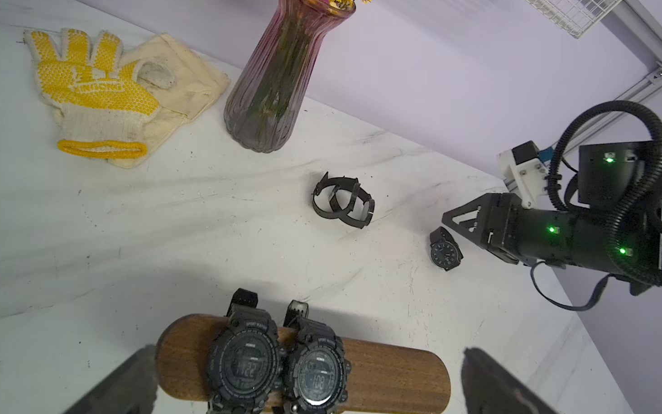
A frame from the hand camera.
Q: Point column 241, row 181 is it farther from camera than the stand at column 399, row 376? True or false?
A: true
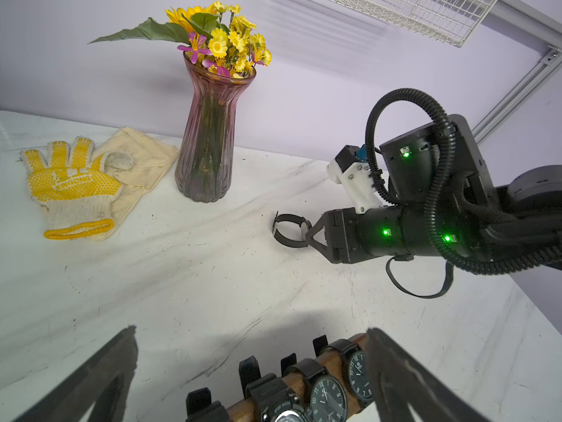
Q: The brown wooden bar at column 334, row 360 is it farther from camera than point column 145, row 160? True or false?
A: false
